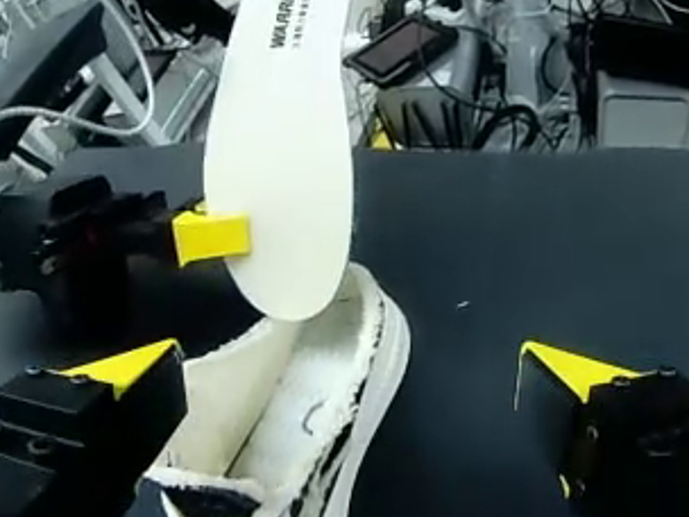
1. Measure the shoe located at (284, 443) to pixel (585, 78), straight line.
1076 mm
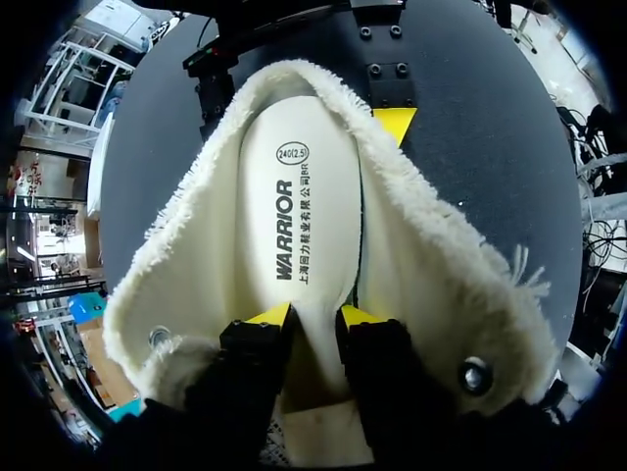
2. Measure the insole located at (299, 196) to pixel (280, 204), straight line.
10 mm
